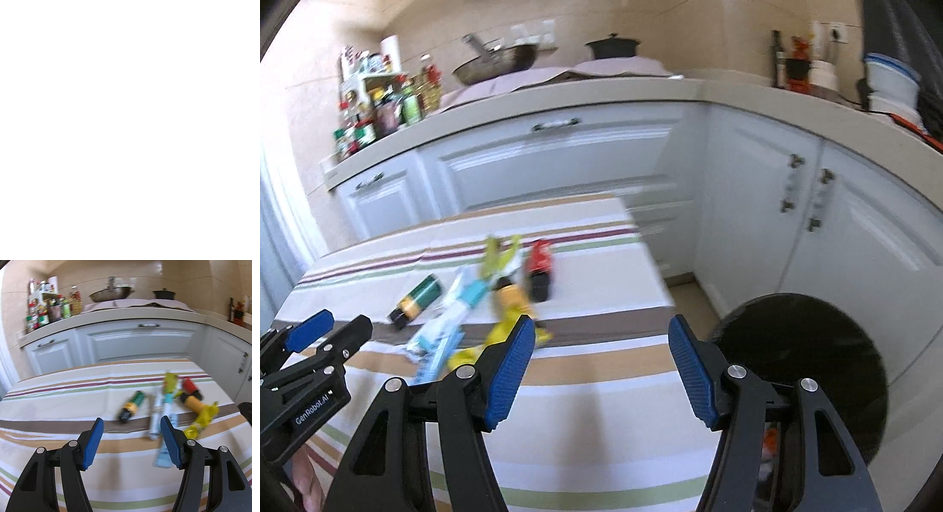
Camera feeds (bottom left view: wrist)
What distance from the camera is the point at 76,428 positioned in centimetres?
19.1

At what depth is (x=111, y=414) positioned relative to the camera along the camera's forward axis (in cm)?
21.3

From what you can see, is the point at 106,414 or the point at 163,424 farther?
the point at 106,414

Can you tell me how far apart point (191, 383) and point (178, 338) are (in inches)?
20.55

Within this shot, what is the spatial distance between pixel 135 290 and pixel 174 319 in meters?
0.62

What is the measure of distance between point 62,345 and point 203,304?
3.454 ft

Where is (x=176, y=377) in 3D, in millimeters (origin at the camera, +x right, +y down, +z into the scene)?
(106, -19, 237)

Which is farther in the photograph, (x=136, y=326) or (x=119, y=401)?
(x=136, y=326)

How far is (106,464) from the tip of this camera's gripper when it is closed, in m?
0.08

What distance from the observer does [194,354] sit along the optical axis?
2.334 ft

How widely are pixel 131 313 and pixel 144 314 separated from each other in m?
0.07

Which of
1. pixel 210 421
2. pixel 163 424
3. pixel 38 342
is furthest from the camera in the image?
pixel 38 342

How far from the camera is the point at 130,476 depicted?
122 millimetres

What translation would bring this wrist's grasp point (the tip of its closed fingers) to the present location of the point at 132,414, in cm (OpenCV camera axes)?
(0.4, 0.8, 6.7)

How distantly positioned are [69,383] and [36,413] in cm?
12.6

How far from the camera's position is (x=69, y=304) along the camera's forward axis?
651mm

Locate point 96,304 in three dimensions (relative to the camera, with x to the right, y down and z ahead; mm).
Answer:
(-193, -526, 618)

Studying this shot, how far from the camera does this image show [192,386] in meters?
0.23

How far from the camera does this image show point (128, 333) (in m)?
0.60

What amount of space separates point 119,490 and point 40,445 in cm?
16.0

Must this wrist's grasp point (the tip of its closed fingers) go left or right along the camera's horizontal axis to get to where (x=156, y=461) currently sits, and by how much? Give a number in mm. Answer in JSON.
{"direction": "right", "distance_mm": 35}

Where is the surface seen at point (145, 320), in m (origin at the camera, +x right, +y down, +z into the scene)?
(0.100, -0.350, 0.560)

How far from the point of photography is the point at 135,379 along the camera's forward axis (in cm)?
30.2

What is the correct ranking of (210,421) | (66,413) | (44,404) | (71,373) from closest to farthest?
(210,421) → (66,413) → (44,404) → (71,373)

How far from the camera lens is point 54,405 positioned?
24.2 centimetres

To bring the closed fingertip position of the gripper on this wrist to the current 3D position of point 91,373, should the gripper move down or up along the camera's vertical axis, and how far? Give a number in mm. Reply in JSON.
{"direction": "up", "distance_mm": 76}
